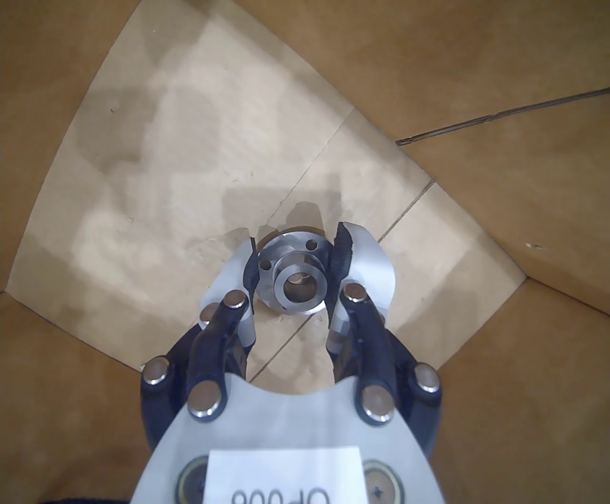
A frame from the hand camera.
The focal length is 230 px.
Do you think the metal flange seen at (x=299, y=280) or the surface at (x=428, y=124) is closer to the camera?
The surface at (x=428, y=124).

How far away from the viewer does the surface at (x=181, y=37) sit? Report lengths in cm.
About 10.1 cm.

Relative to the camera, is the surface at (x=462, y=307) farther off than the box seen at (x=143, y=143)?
Yes.

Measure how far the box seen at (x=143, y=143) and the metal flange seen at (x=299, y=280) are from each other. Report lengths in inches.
About 4.3 in.

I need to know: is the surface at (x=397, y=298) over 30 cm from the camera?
No.

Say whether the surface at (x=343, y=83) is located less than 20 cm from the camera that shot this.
Yes.

